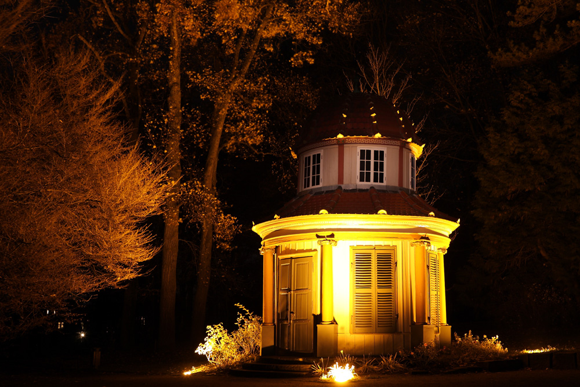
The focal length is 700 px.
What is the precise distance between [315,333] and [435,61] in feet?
53.2

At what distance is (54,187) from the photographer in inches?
644

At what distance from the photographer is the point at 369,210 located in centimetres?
1741

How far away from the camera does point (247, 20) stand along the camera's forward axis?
79.3 feet

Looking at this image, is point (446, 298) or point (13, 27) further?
point (446, 298)

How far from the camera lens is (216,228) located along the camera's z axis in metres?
24.4

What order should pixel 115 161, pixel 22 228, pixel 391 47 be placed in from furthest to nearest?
pixel 391 47
pixel 115 161
pixel 22 228

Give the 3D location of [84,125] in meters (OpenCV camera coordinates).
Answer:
(-5.11, -1.70, 17.44)

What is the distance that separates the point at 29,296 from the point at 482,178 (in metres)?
16.8

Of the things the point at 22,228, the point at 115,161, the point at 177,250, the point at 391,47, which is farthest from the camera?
the point at 391,47

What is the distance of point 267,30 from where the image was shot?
2511 cm

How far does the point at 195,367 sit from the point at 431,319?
643 cm

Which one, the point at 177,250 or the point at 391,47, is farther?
the point at 391,47

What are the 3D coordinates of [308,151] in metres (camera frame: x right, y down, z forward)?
(0.51, -1.19, 19.72)

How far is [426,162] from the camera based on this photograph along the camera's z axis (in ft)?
102

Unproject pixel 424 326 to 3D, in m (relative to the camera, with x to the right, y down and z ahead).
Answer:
(3.29, 3.24, 17.12)

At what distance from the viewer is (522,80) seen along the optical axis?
25.7m

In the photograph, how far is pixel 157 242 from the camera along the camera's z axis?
2967 cm

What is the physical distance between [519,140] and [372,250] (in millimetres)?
10735

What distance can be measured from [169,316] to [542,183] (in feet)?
45.9

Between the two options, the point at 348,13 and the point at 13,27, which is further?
the point at 348,13

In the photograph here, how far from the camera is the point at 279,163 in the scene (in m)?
29.6

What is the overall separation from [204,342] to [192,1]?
1252 centimetres
